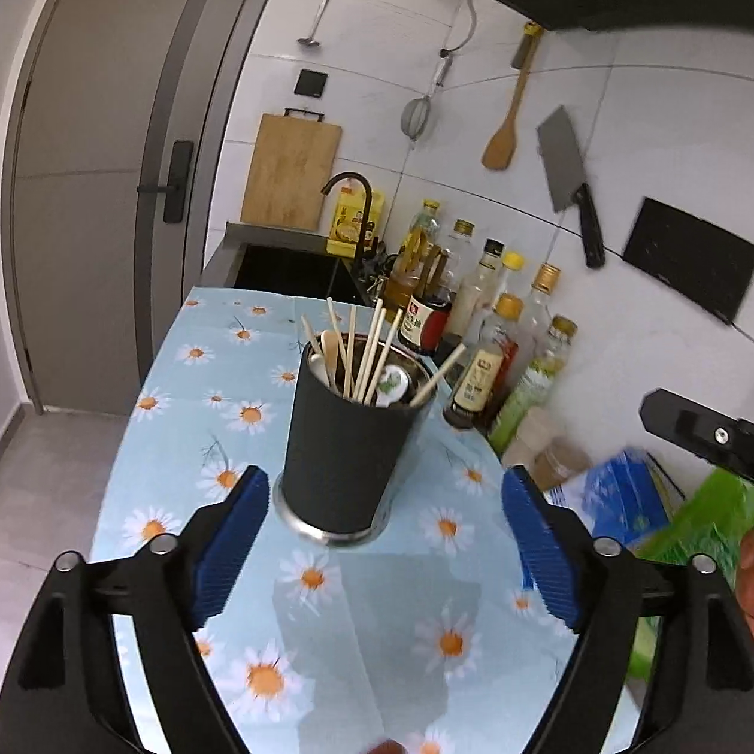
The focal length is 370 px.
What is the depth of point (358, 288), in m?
0.922
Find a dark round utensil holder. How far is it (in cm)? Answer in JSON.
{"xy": [344, 447], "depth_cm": 25.6}
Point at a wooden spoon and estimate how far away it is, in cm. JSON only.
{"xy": [500, 147], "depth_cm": 59.4}
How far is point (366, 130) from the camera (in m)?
0.986
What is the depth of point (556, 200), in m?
0.475
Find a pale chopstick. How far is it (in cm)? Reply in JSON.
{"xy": [417, 400], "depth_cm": 26.5}
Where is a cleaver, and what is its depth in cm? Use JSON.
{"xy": [557, 136], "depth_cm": 44.7}
